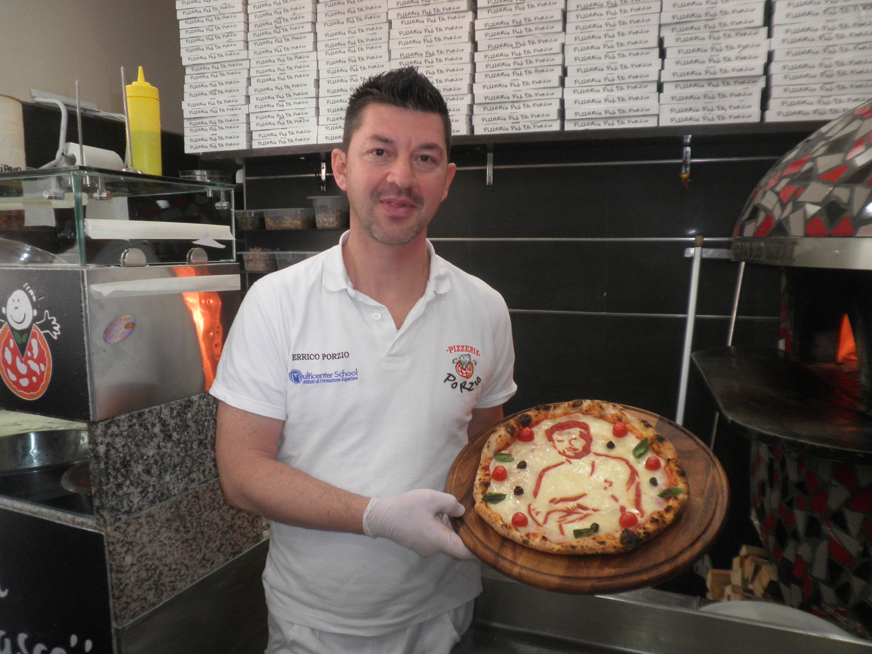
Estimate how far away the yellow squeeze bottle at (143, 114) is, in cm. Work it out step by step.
Opposite edges: (139, 66), (149, 174)
Actual size ~ 23.3 cm
Size in pixels = sqrt((149 - 139)**2 + (174 - 66)**2) = 108 px
Focal length ~ 650 px
Distance from the camera = focal length * actual size / size in pixels = 650 * 23.3 / 108 = 140.2 cm
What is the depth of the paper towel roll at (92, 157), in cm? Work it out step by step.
Opposite edges: (67, 152), (124, 164)
Actual size ~ 14.9 cm
Size in pixels = sqrt((124 - 67)**2 + (164 - 152)**2) = 58 px
Distance from the camera = focal length * actual size / size in pixels = 650 * 14.9 / 58 = 167.0 cm
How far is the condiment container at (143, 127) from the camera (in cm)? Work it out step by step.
Opposite edges: (140, 66), (150, 174)
Actual size ~ 23.4 cm
Size in pixels = sqrt((150 - 140)**2 + (174 - 66)**2) = 108 px
Distance from the camera = focal length * actual size / size in pixels = 650 * 23.4 / 108 = 140.8 cm
